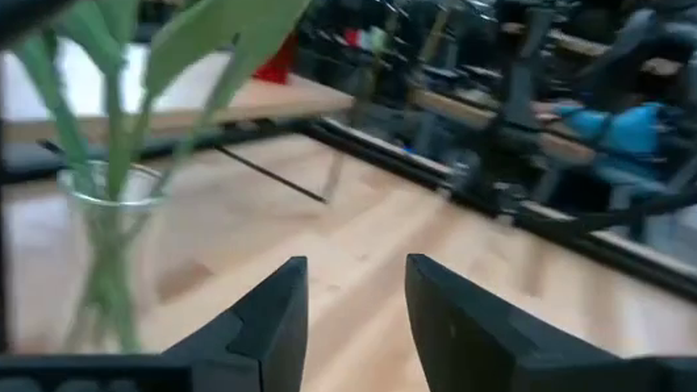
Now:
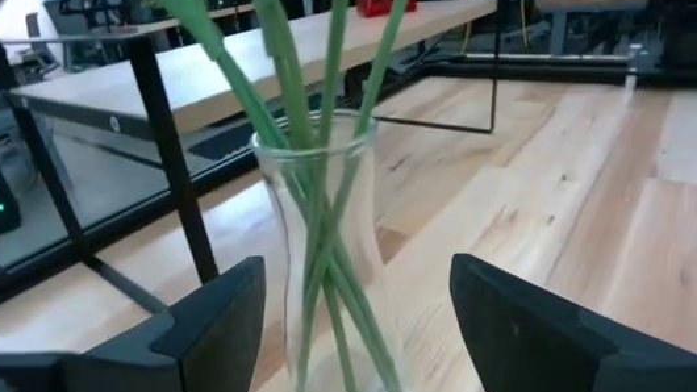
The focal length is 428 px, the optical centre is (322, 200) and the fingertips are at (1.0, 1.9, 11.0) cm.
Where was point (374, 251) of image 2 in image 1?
[149, 290]
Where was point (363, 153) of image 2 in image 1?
[152, 213]
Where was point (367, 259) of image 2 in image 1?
[142, 294]
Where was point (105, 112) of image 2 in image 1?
out of view
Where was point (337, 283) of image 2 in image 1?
[110, 307]
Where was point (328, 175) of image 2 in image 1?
[123, 218]
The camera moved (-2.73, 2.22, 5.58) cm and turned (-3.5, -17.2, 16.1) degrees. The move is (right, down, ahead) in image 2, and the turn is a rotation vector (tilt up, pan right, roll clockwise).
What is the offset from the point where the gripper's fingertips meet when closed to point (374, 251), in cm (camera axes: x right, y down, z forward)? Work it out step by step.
Same point in image 1: (149, 290)
Lens distortion: small
Without the rotation = (149, 290) rotated by (3.5, 17.2, -16.1) degrees = (311, 282)
Disparity in x = 311 - 374 = -63 px
Pixels from centre = 311 - 322 = -11 px
Depth = (focal length * move right - pixels from centre * move ahead) / disparity = (428 * (-2.73) - (-11) * 5.58) / (-63) = (-1168.44 - (-61.38)) / (-63) = -1107.06 / (-63) = 17.6 cm
Right of the camera = (x - centre x) * depth / focal length = (374 - 322) * 17.6 / 428 = 2.1 cm
Down from the camera = (y - centre y) * depth / focal length = (251 - 200) * 17.6 / 428 = 2.1 cm
From the fingertips = (right, down, depth) - fingertips = (2.1, 2.1, 17.6) - (1.0, 1.9, 11.0) = (1.1, 0.2, 6.6) cm
Is that point where the fingertips would close? no
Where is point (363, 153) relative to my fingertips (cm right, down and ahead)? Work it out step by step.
Same point in image 1: (152, 213)
Lens distortion: small
Without the rotation = (152, 213) rotated by (3.5, 17.2, -16.1) degrees = (293, 213)
Disparity in x = 293 - 363 = -70 px
Pixels from centre = 293 - 322 = -29 px
Depth = (focal length * move right - pixels from centre * move ahead) / disparity = (428 * (-2.73) - (-29) * 5.58) / (-70) = (-1168.44 - (-161.82)) / (-70) = -1006.62 / (-70) = 14.4 cm
Right of the camera = (x - centre x) * depth / focal length = (363 - 322) * 14.4 / 428 = 1.4 cm
Down from the camera = (y - centre y) * depth / focal length = (153 - 200) * 14.4 / 428 = -1.6 cm
From the fingertips = (right, down, depth) - fingertips = (1.4, -1.6, 14.4) - (1.0, 1.9, 11.0) = (0.4, -3.5, 3.4) cm
Is that point where the fingertips would close? no
